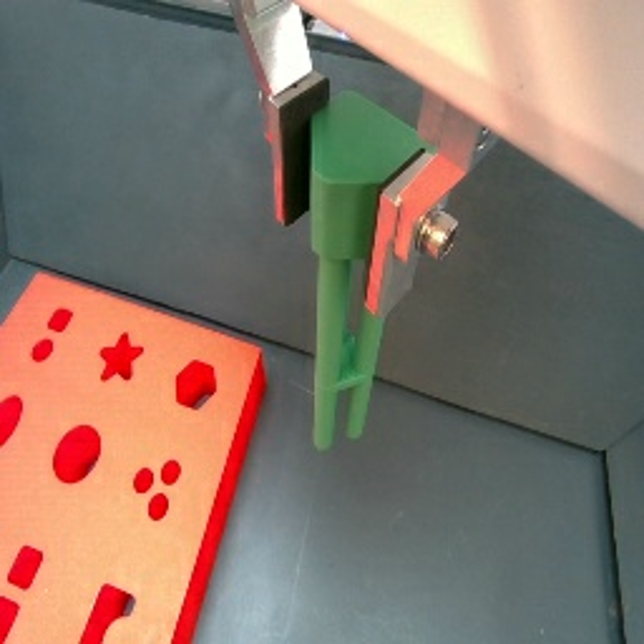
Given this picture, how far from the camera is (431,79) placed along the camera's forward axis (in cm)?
7.2

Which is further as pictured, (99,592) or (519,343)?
(519,343)

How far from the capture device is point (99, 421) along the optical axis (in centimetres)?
31.4

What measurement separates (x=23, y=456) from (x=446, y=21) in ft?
1.179

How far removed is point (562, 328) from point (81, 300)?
1.418 ft

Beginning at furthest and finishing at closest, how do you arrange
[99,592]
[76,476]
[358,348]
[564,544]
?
[564,544] → [76,476] → [99,592] → [358,348]

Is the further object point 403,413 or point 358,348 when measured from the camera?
point 403,413

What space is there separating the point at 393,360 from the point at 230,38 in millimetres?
269

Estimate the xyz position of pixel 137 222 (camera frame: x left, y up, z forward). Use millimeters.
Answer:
(183, 79, 406)

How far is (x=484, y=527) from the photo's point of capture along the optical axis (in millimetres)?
334

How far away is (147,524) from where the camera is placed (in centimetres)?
28.2

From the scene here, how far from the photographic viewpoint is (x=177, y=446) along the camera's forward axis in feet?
1.006

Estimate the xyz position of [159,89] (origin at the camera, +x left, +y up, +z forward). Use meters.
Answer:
(0.149, 0.170, 0.376)

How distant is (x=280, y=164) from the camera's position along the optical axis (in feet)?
0.457

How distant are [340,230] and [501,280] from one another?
262mm

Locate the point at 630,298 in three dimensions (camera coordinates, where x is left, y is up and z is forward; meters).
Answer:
(-0.258, 0.016, 0.319)

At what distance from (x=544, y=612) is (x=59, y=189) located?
0.544 metres

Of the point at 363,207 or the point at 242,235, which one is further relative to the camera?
the point at 242,235

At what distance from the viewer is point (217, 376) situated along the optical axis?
0.333 meters

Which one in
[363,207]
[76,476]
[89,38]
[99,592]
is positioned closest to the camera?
[363,207]

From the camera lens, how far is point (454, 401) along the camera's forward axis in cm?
37.3

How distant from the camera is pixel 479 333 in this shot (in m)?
0.354

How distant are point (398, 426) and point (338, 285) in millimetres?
244
